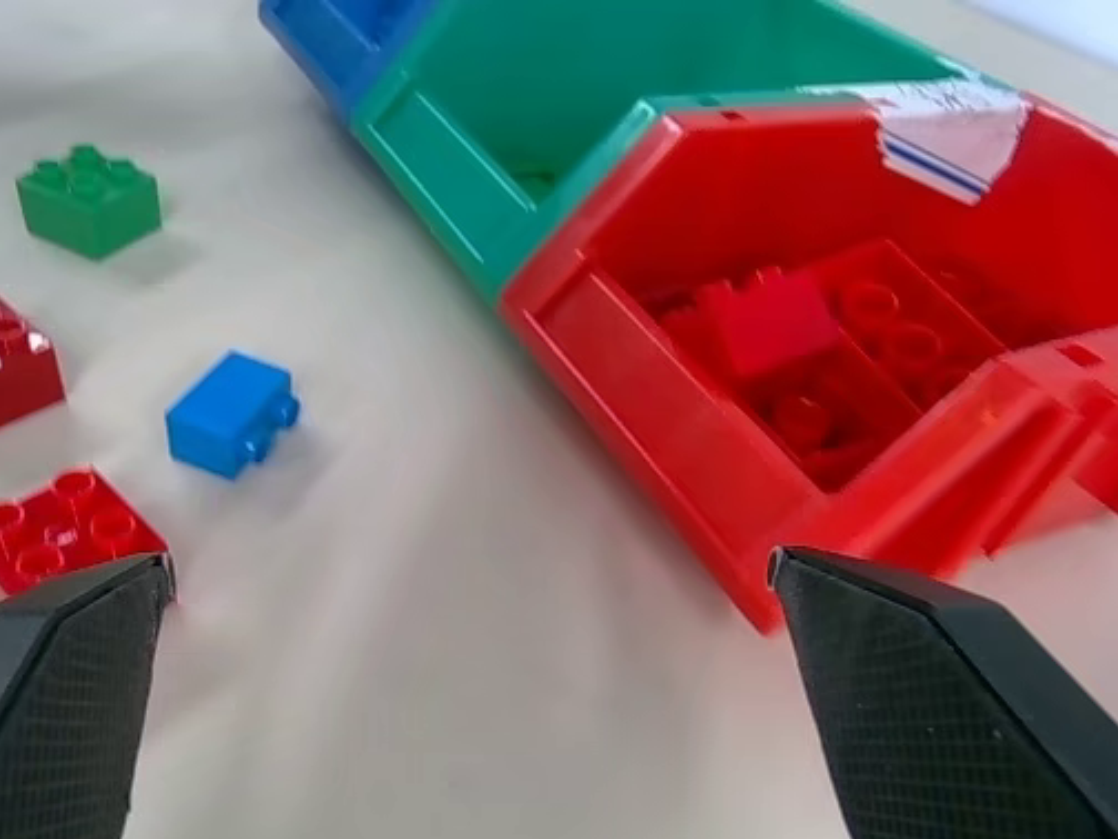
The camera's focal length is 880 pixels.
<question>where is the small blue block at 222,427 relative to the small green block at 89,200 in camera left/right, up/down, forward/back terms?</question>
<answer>Right by 5.9 cm / down by 8.1 cm / back by 6.2 cm.</answer>
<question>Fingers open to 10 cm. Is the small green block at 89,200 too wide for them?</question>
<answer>No.</answer>
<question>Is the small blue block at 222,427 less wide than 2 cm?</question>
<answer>No.</answer>
